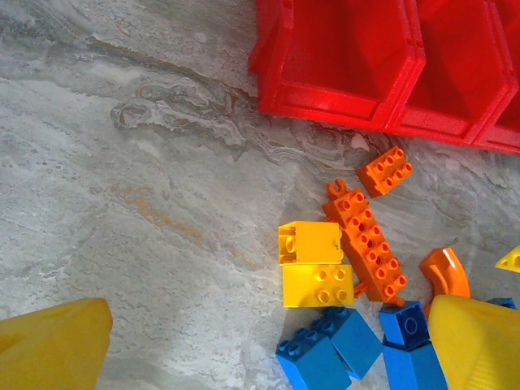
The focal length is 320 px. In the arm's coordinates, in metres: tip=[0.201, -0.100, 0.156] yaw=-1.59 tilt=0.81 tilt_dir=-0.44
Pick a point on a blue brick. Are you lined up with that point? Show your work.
Blue brick: pixel (353, 337)
Going straight down, the gripper lands at: (187, 298)
Error right in the picture ≈ 0.117 m
Error up in the picture ≈ -0.029 m
Picture right, in the arm's axes = (cos(yaw), sin(yaw)) = (cos(-1.59), sin(-1.59)) = (-0.019, -1.000)
Picture up, in the arm's axes = (-sin(yaw), cos(yaw)) = (1.000, -0.019)
Move = error right × picture right + error up × picture up = 0.117 × (-0.019, -1.000) + (-0.029) × (1.000, -0.019) = (-0.031, -0.116) m
Target = tip + move = (0.201, -0.100) + (-0.031, -0.116) = (0.170, -0.216) m
Distance to move = √((-0.031)² + (-0.116)²) = 0.120 m
Lined up (within 0.02 m)? 0.120 ≥ 0.02, so no
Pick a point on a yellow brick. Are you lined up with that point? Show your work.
Yellow brick: pixel (305, 243)
Going straight down, the gripper lands at: (187, 298)
Error right in the picture ≈ 0.079 m
Error up in the picture ≈ 0.039 m
Picture right, in the arm's axes = (cos(yaw), sin(yaw)) = (cos(-1.59), sin(-1.59)) = (-0.019, -1.000)
Picture up, in the arm's axes = (-sin(yaw), cos(yaw)) = (1.000, -0.019)
Move = error right × picture right + error up × picture up = 0.079 × (-0.019, -1.000) + 0.039 × (1.000, -0.019) = (0.037, -0.080) m
Target = tip + move = (0.201, -0.100) + (0.037, -0.080) = (0.238, -0.180) m
Distance to move = √(0.037² + (-0.080)²) = 0.088 m
Lined up (within 0.02 m)? 0.088 ≥ 0.02, so no
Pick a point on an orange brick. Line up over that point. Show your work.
Orange brick: pixel (379, 176)
Going straight down, the gripper lands at: (187, 298)
Error right in the picture ≈ 0.168 m
Error up in the picture ≈ 0.106 m
Picture right, in the arm's axes = (cos(yaw), sin(yaw)) = (cos(-1.59), sin(-1.59)) = (-0.019, -1.000)
Picture up, in the arm's axes = (-sin(yaw), cos(yaw)) = (1.000, -0.019)
Move = error right × picture right + error up × picture up = 0.168 × (-0.019, -1.000) + 0.106 × (1.000, -0.019) = (0.103, -0.170) m
Target = tip + move = (0.201, -0.100) + (0.103, -0.170) = (0.304, -0.270) m
Distance to move = √(0.103² + (-0.170)²) = 0.199 m
Already lined up (within 0.02 m)? 0.199 ≥ 0.02, so no
